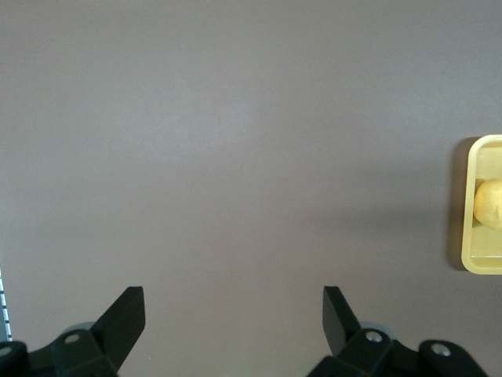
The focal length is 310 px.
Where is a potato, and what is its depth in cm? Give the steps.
Location: (489, 203)
Edge pixels: (487, 180), (487, 226)
Span in pixels = 226 - 180 = 46 px
Physical span ~ 8.4 cm
Distance from the camera = focal length * physical span / span in pixels = 310 * 8.4 / 46 = 56.6 cm
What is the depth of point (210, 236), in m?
0.652
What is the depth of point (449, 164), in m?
0.570
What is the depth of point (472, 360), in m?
0.094
